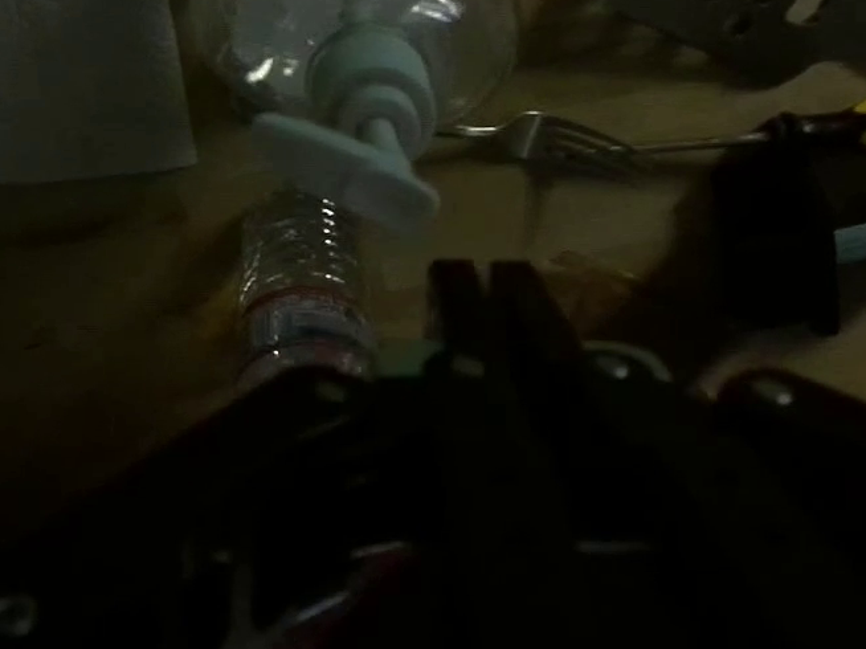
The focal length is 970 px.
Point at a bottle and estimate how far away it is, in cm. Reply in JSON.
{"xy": [302, 318], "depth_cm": 41.3}
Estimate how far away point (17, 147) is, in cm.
48.8
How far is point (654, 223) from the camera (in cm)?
52.9
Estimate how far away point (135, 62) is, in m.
0.46
